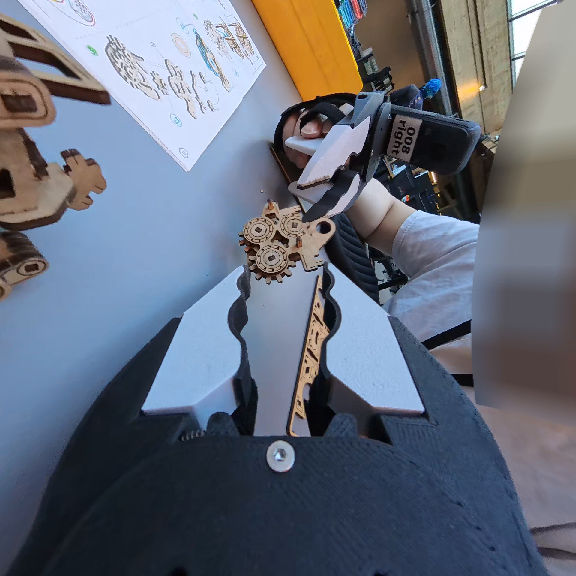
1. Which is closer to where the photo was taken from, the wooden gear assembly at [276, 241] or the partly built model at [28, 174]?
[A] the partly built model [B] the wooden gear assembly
[A] the partly built model
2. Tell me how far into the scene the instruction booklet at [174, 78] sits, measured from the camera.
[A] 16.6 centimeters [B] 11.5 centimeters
[A] 16.6 centimeters
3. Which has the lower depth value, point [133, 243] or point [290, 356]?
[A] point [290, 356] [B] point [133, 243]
[B] point [133, 243]
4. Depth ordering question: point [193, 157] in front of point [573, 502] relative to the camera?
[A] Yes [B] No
[A] Yes
